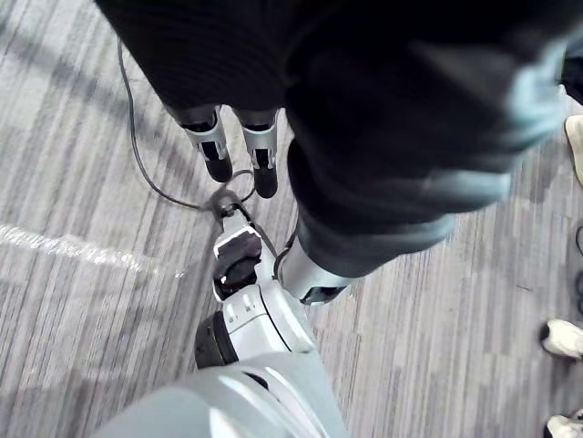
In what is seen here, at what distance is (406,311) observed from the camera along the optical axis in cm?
80.1

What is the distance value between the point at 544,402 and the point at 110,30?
169.8cm

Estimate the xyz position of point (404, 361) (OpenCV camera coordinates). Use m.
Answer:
(0.297, 0.381, 0.788)

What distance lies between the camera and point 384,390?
29.89 inches

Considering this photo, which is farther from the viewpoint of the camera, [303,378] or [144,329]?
[144,329]

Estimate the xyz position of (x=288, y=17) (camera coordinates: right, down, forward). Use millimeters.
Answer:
(-2, -42, 56)

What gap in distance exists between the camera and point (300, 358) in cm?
26.4

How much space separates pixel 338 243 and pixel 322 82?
0.062 m

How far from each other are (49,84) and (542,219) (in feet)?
4.931

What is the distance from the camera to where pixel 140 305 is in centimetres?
55.1

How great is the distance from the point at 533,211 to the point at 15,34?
1.519 metres

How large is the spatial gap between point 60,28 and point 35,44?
0.178 ft

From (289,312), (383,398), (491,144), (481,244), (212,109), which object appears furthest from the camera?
(481,244)

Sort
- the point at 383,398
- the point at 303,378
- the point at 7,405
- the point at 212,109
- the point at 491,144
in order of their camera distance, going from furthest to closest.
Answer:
the point at 383,398
the point at 7,405
the point at 303,378
the point at 212,109
the point at 491,144

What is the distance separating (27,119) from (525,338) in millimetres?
1497

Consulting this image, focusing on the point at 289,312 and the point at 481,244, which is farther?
the point at 481,244

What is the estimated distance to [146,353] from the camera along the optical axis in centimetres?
54.9

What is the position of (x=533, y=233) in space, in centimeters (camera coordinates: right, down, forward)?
(86.4, 2.0, 102.2)

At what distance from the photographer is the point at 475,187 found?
0.244 ft

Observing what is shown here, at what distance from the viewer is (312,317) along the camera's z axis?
27.38 inches

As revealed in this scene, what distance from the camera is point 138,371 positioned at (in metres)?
0.543

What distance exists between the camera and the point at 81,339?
513 mm
